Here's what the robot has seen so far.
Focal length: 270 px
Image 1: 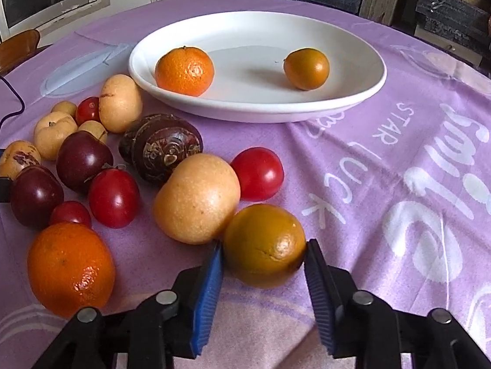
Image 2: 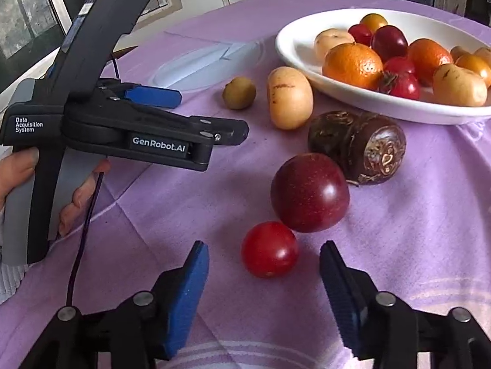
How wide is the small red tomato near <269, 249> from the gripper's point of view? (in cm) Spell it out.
Three centimetres.
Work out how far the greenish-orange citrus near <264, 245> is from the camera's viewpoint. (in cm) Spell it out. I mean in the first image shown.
Eleven centimetres.
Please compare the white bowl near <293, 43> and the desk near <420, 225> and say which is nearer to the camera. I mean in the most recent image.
The desk.
